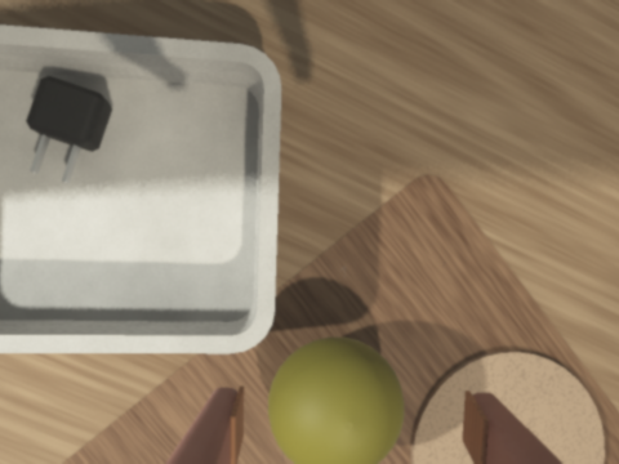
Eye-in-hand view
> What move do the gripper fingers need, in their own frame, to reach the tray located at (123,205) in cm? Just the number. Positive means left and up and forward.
[9.1, 2.8, 15.0]
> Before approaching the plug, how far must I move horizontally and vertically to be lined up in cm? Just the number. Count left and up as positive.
[10.5, 6.5]
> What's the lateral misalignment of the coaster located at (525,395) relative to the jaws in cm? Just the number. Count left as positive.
-9.4
